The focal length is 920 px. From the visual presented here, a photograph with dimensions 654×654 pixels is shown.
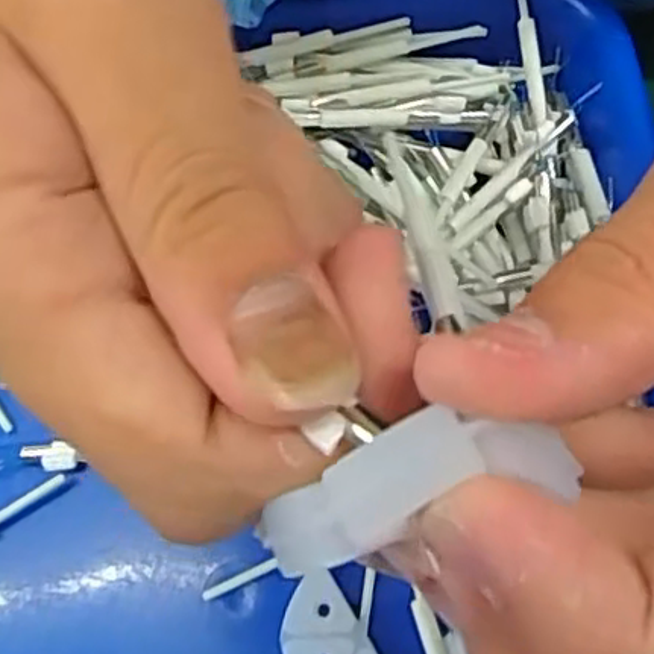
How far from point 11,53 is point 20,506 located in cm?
15.0

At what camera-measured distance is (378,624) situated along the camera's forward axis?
23.1 centimetres

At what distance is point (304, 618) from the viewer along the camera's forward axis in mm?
230

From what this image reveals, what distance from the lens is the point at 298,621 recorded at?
0.23 meters

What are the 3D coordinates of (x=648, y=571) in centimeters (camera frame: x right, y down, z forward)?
(3.2, 2.4, 9.4)

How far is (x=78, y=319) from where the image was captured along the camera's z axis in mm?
115

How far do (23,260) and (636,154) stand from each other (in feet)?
0.61

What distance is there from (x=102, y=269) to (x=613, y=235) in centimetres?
6.5

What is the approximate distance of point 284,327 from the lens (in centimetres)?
10.9

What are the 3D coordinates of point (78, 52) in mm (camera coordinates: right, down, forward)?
(-33, -36, 119)

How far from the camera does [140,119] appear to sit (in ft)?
0.38

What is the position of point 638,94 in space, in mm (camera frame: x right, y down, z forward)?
(87, -65, 249)

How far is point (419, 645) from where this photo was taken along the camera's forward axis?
22.7cm

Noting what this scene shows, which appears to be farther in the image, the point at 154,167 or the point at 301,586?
the point at 301,586

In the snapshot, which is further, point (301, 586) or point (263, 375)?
point (301, 586)

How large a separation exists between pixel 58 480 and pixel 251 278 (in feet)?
0.50

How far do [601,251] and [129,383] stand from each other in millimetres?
60

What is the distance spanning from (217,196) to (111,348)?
0.02 m

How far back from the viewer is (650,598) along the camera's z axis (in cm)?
9.1

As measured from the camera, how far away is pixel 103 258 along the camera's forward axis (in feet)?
0.39

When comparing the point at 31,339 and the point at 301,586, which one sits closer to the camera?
the point at 31,339
